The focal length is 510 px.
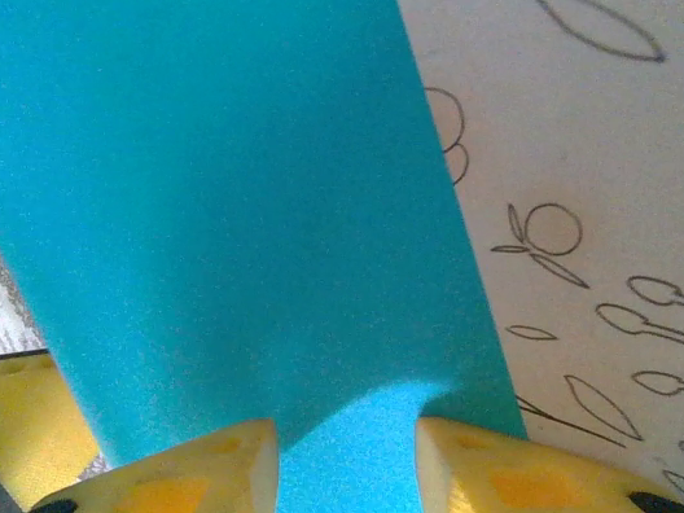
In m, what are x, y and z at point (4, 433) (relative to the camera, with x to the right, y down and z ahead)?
(-0.110, 0.058, 0.165)

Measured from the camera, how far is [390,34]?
0.063 m

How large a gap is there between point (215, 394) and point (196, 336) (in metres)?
0.012

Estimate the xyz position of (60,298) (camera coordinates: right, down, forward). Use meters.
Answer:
(-0.055, 0.008, 0.098)

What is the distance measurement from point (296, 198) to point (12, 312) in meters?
0.239

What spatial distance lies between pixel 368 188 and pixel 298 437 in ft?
0.168

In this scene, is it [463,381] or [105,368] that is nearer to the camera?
[463,381]

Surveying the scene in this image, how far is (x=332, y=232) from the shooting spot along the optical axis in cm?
7.8

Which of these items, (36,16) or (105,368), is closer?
(36,16)

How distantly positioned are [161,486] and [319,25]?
6.6cm

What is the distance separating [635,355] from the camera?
6.1 centimetres

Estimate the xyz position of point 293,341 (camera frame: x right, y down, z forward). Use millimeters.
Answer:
(-8, 15, 87)

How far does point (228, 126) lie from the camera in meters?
0.076

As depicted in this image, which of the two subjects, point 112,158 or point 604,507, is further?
point 112,158

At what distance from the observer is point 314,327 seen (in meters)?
0.085

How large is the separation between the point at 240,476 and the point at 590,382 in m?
0.049

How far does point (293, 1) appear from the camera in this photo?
6.6 centimetres

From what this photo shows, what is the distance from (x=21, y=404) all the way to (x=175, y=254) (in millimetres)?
119

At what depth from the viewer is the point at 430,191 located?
0.226 feet

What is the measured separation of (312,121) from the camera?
0.235 ft

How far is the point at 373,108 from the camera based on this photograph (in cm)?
6.8
